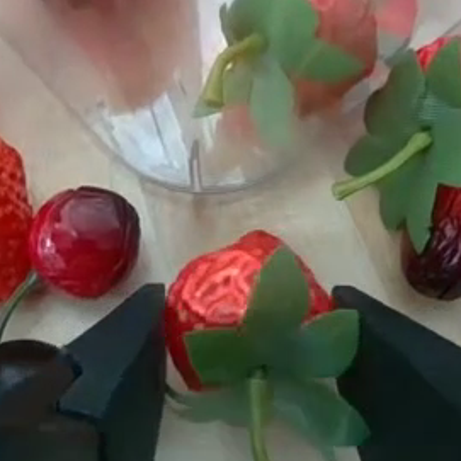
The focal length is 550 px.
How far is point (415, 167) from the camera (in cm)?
11.3
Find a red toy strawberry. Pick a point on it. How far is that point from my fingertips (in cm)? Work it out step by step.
Where the fingertips would meet: pixel (248, 309), depth ≈ 11.0 cm
Red toy strawberry: pixel (262, 341), depth ≈ 9.0 cm
Forward = object depth - fingertip depth = 9.0 - 11.0 = -2.0 cm
Right of the fingertips ≈ 0.1 cm
Down from the fingertips ≈ 0.2 cm
Straight-line distance = sqrt(forward^2 + right^2 + down^2) = sqrt((-2.0)^2 + 0.1^2 + 0.2^2) = 2.0 cm
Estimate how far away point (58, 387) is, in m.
0.065
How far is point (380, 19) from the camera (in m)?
0.114
